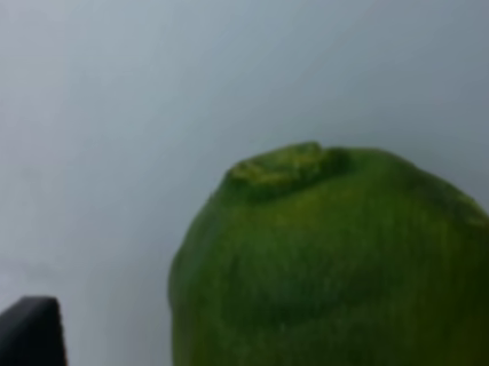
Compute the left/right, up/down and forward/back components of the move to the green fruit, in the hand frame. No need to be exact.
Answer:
0.01 m right, 0.01 m up, 0.00 m back
